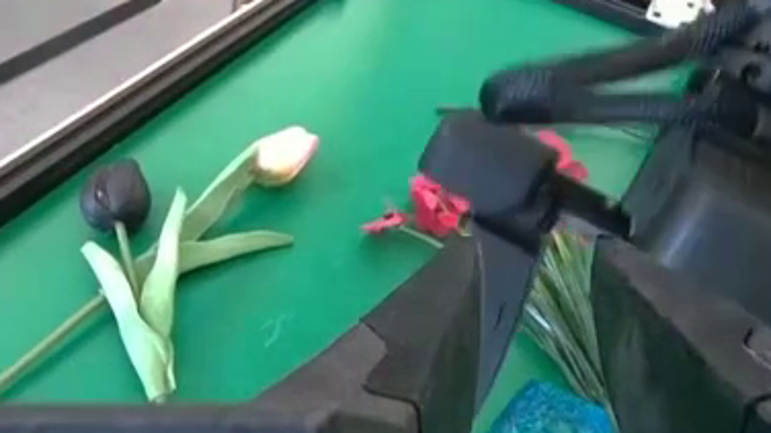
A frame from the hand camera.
fingers to the green tulip stem @ (74, 321) forward along the gripper's pointing direction (m) = 0.182
end effector lateral offset to the green tulip stem @ (74, 321) (m) = left 0.213
gripper line to the green tulip stem @ (74, 321), vertical (wrist cam) (m) = down 0.137
